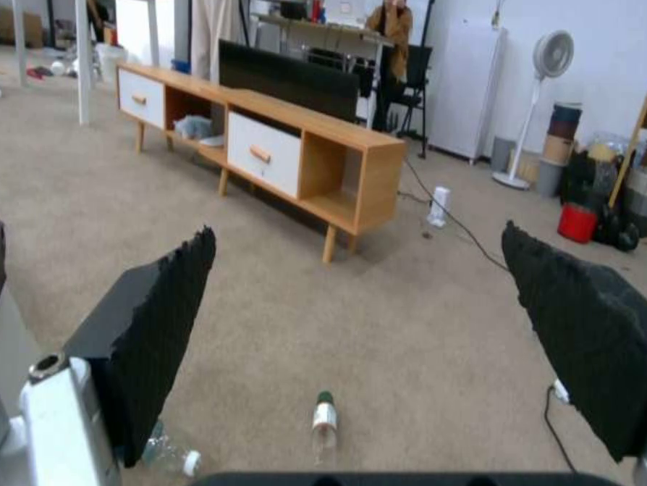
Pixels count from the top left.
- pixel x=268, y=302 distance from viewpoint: 115.4 cm
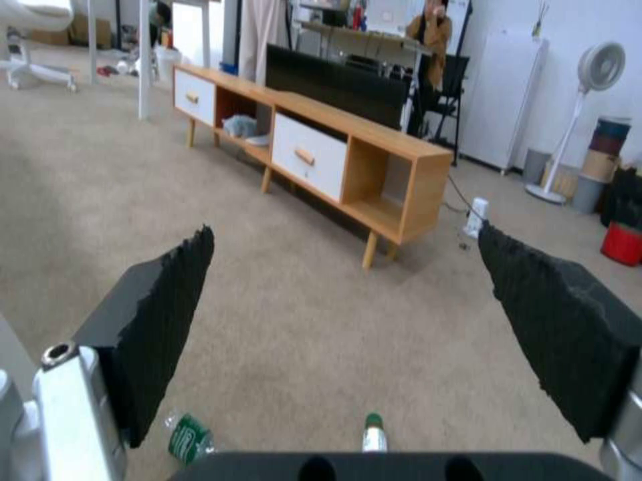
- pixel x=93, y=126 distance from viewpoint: 207.8 cm
